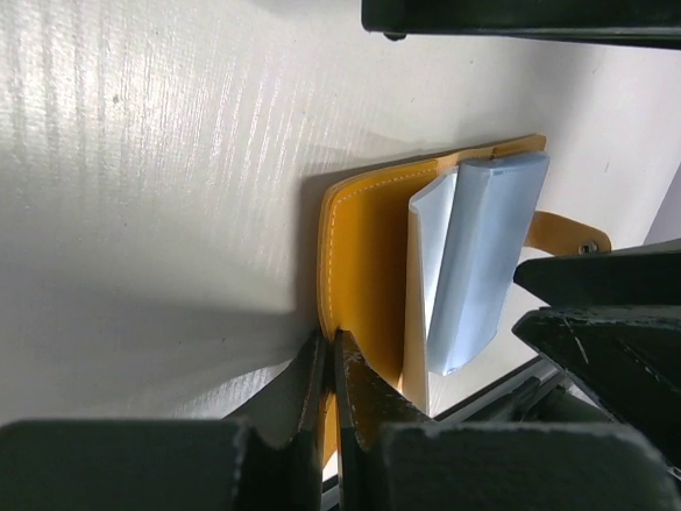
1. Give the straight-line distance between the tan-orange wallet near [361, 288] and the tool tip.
19 mm
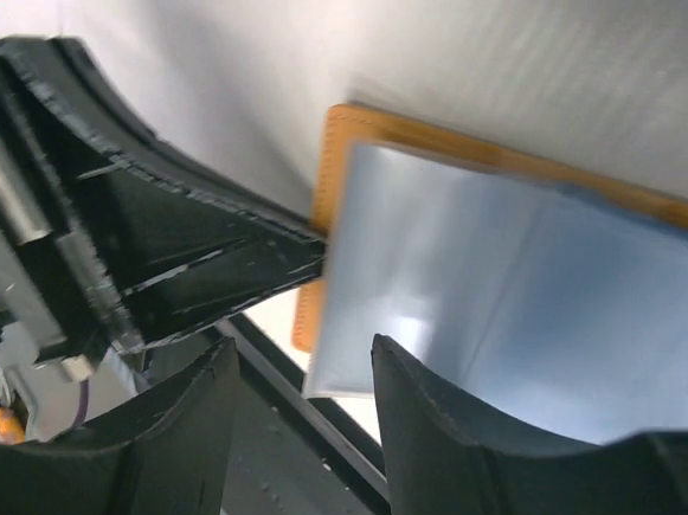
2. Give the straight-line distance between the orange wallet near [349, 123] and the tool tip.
75 mm
